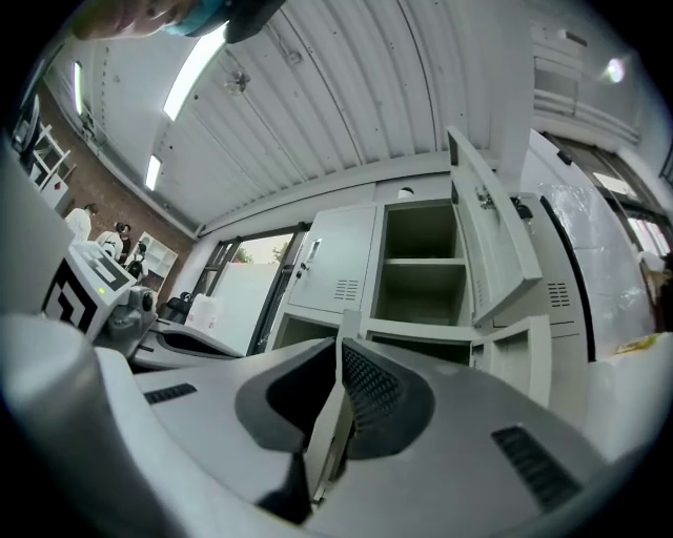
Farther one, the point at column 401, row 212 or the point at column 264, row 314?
The point at column 264, row 314.
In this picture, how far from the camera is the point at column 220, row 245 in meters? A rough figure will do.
~3.4 m.
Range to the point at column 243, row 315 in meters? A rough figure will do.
~1.8 m.
